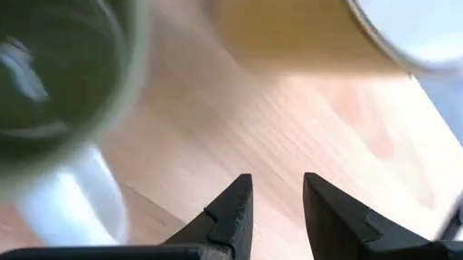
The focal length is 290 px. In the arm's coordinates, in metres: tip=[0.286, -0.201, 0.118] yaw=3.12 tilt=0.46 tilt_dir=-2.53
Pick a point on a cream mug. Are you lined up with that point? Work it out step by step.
Cream mug: at (320, 27)
Spot straight below the gripper: (219, 153)
Gap right in the picture: about 0.005 m
Gap up in the picture: about 0.054 m
Picture right, in the arm's axes = (cos(yaw), sin(yaw)) = (cos(3.12), sin(3.12)) = (-1.000, 0.022)
Picture up, in the arm's axes = (-sin(yaw), cos(yaw)) = (-0.022, -1.000)
Move = gap right * picture right + gap up * picture up = 0.005 * (-1.000, 0.022) + 0.054 * (-0.022, -1.000) = (-0.006, -0.054) m
Target = tip + move = (0.286, -0.201) + (-0.006, -0.054) = (0.280, -0.255) m
Distance to move = sqrt((-0.006)^2 + (-0.054)^2) = 0.054 m
Lined up (within 0.02 m)? 0.054 >= 0.02, so no
